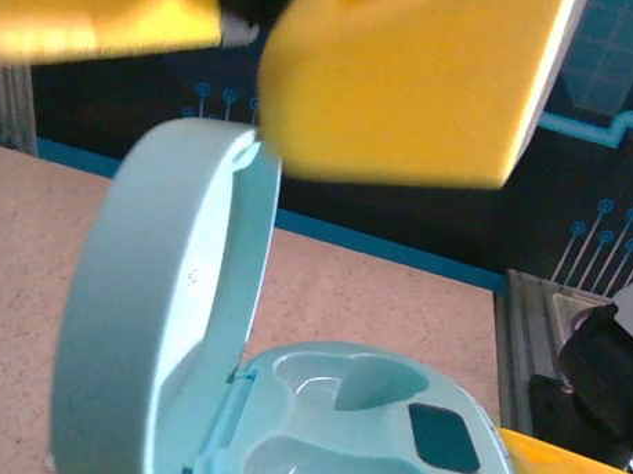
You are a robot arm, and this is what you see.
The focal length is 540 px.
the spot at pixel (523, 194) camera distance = 67 centimetres
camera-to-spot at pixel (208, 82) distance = 72 centimetres
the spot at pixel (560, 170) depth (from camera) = 65 centimetres
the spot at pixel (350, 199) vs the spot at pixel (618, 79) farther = The spot at pixel (350, 199)
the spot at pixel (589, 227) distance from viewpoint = 67 centimetres
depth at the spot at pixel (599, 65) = 59 centimetres
